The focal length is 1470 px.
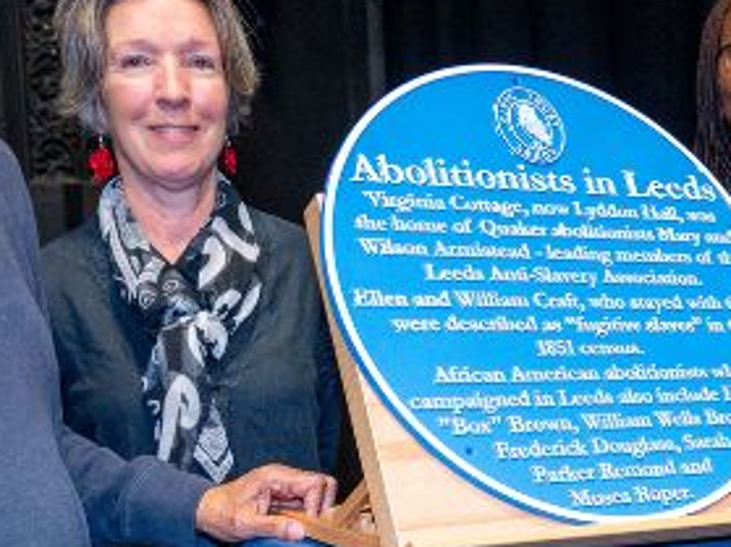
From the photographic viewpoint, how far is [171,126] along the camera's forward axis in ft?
6.50

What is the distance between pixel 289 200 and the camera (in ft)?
15.6

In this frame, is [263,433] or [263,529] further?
[263,433]

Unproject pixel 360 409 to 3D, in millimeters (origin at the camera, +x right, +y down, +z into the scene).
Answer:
(-3, 117, 1285)

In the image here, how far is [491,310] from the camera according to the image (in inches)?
52.8

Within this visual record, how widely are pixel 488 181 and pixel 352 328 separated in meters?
0.22

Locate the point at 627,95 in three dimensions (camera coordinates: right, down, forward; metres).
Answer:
(0.78, -0.53, 4.33)

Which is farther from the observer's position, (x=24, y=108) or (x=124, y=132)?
(x=24, y=108)

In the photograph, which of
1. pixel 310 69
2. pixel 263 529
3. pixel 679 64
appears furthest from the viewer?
pixel 310 69

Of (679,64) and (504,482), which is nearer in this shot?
(504,482)

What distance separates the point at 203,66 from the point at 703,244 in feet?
2.67

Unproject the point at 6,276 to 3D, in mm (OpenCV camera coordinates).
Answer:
(-382, 2, 1662)

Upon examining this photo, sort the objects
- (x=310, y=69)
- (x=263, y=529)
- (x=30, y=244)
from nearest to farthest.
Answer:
(x=263, y=529) → (x=30, y=244) → (x=310, y=69)

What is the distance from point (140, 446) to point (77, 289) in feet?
0.73

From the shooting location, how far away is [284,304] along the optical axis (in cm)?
201

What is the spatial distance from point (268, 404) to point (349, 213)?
2.16 feet

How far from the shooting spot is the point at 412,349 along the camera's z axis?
1303 mm

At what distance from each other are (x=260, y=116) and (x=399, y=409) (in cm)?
362

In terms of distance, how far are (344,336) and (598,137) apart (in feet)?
1.21

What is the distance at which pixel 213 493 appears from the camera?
63.6 inches

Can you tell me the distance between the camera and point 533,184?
4.63ft

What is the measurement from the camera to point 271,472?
5.18 ft

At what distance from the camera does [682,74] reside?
13.8 feet
